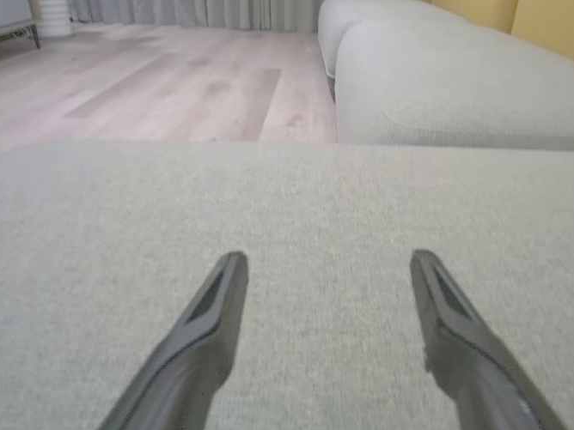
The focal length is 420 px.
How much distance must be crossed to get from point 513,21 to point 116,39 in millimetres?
2483

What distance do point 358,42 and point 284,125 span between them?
1.511 ft

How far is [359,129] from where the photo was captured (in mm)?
752

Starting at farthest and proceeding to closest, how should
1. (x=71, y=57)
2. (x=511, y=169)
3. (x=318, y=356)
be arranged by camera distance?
1. (x=71, y=57)
2. (x=511, y=169)
3. (x=318, y=356)

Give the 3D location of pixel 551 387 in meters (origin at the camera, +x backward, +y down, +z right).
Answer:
(-0.164, 0.073, 0.112)

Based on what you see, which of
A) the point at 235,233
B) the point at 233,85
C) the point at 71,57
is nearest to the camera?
the point at 235,233

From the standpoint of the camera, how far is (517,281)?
0.713 ft

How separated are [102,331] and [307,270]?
0.10m

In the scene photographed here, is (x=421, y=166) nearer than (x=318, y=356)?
No

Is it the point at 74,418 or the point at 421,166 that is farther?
the point at 421,166

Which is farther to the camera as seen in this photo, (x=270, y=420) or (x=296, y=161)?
(x=296, y=161)

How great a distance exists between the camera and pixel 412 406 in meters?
0.16

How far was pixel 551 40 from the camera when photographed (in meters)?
1.18

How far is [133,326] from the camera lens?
0.20 m

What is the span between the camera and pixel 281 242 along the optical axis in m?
0.26

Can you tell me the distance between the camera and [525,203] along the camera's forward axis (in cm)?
28.6

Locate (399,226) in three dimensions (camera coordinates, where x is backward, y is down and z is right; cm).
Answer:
(-26.7, 0.7, 7.3)

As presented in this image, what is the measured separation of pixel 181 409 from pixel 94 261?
200 mm

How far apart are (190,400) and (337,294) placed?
149 mm

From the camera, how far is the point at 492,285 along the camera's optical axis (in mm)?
216

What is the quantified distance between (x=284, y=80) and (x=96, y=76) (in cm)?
87.8

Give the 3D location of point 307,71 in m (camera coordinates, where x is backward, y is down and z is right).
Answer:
(-2.238, -0.751, 0.110)

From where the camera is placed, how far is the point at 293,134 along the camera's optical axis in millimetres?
1455
